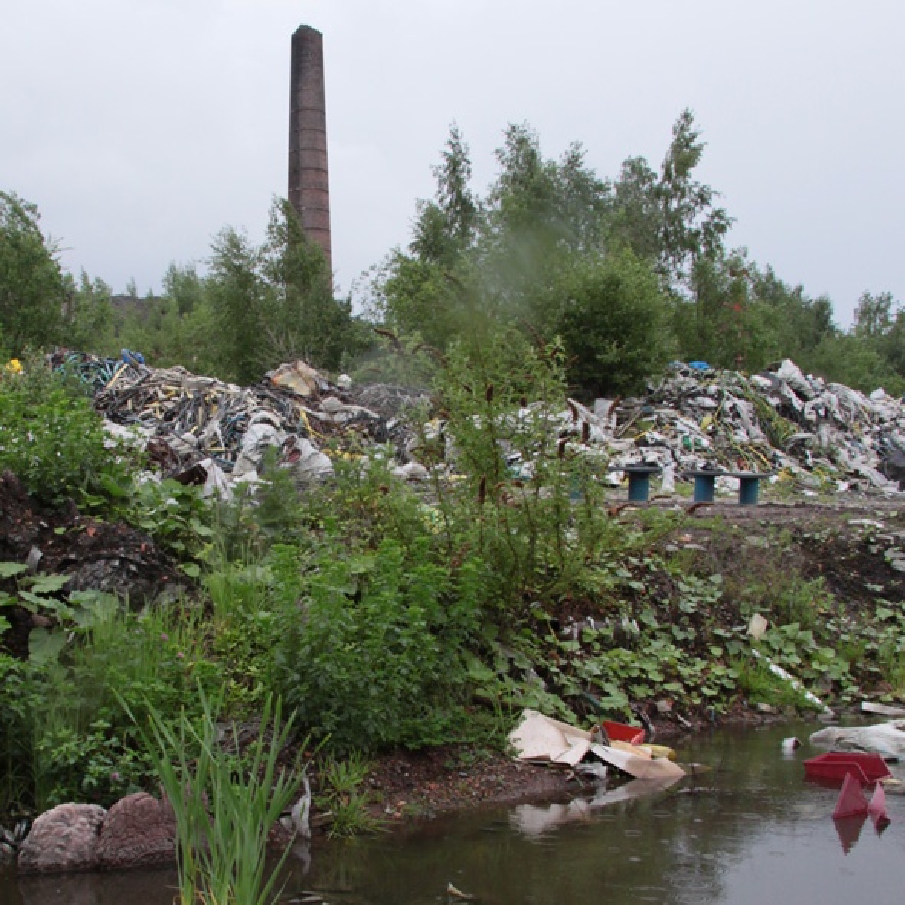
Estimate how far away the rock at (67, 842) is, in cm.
381.4
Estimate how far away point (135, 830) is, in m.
3.867
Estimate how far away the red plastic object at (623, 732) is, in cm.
553.9
